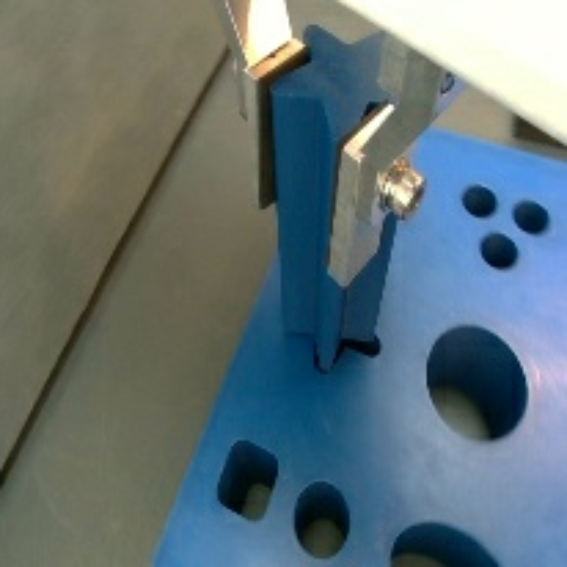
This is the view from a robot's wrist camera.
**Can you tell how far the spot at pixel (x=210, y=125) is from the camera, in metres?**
0.360 m

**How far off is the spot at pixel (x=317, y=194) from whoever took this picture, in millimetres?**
144 mm

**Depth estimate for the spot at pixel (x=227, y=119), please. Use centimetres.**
36.1 cm

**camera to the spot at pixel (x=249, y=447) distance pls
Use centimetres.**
19.0 cm

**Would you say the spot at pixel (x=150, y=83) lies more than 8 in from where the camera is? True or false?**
true

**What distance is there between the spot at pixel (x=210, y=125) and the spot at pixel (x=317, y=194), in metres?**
0.239 m

